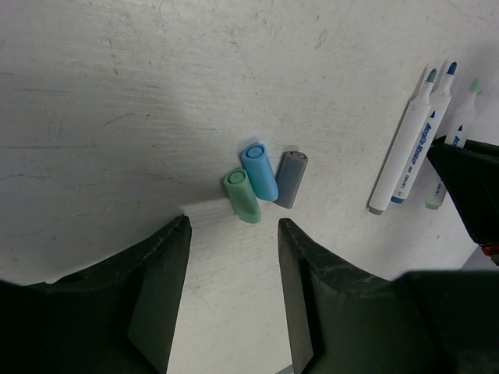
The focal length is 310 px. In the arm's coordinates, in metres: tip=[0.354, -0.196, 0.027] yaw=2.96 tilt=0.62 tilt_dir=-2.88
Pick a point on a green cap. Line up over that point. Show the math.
Green cap: pixel (236, 182)
Spot straight below the gripper: (218, 208)
Gap right in the image ~ 0.006 m
Gap up in the image ~ 0.018 m
Image right, in the arm's axes = (cos(yaw), sin(yaw)) = (cos(2.96), sin(2.96)) = (-0.984, 0.181)
Image up, in the arm's axes = (-sin(yaw), cos(yaw)) = (-0.181, -0.984)
Move = gap right * image right + gap up * image up = 0.006 * (-0.984, 0.181) + 0.018 * (-0.181, -0.984) = (-0.009, -0.017) m
Goal = tip + move = (0.354, -0.196) + (-0.009, -0.017) = (0.345, -0.213) m
Length of the move = sqrt((-0.009)**2 + (-0.017)**2) = 0.019 m
Lined up before moving (within 0.02 m)? 0.019 < 0.02, so yes
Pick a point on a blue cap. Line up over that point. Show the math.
Blue cap: pixel (255, 160)
Spot straight below the gripper: (218, 208)
Gap right in the image ~ 0.015 m
Gap up in the image ~ 0.029 m
Image right, in the arm's axes = (cos(yaw), sin(yaw)) = (cos(2.96), sin(2.96)) = (-0.984, 0.181)
Image up, in the arm's axes = (-sin(yaw), cos(yaw)) = (-0.181, -0.984)
Move = gap right * image right + gap up * image up = 0.015 * (-0.984, 0.181) + 0.029 * (-0.181, -0.984) = (-0.020, -0.026) m
Goal = tip + move = (0.354, -0.196) + (-0.020, -0.026) = (0.334, -0.222) m
Length of the move = sqrt((-0.020)**2 + (-0.026)**2) = 0.033 m
Lined up before moving (within 0.02 m)? 0.033 >= 0.02, so no
